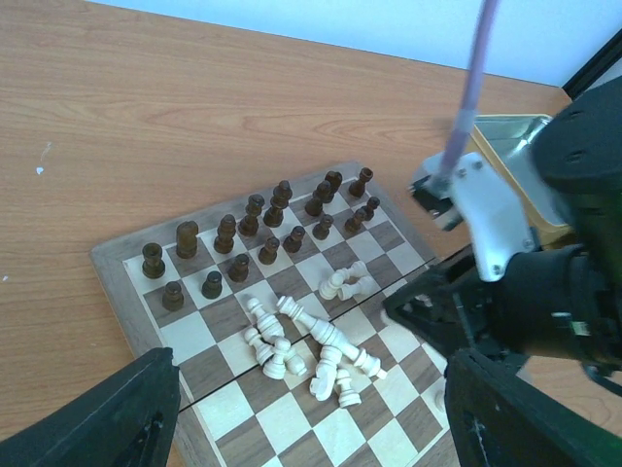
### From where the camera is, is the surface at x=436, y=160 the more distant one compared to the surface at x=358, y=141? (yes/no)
No.

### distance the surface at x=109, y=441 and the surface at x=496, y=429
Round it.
Roughly 3in.

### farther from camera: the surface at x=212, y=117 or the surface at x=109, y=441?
The surface at x=212, y=117.

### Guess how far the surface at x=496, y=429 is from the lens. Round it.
Roughly 3in.

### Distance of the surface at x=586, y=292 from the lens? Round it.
Roughly 7in.

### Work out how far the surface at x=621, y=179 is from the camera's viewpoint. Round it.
Roughly 4in.

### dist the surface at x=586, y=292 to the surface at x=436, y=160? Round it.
Roughly 4in.

